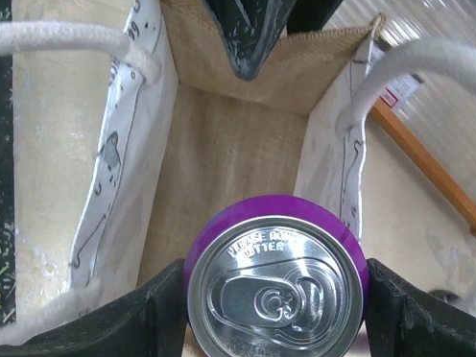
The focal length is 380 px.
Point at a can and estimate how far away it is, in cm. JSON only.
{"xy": [276, 268], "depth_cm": 11.8}
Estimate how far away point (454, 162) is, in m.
0.36
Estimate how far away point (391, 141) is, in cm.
35.4
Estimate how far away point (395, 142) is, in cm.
35.5
